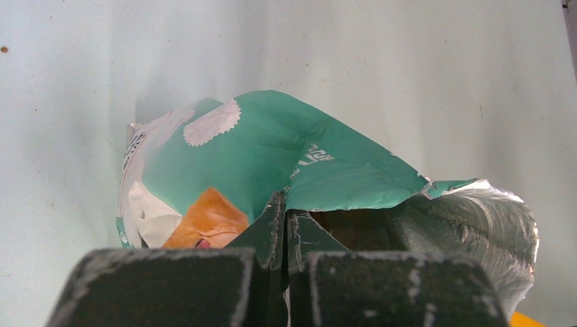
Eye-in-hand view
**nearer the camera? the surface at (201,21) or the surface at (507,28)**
the surface at (201,21)

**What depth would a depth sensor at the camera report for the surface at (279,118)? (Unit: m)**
0.186 m

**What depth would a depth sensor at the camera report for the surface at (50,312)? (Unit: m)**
0.356 m

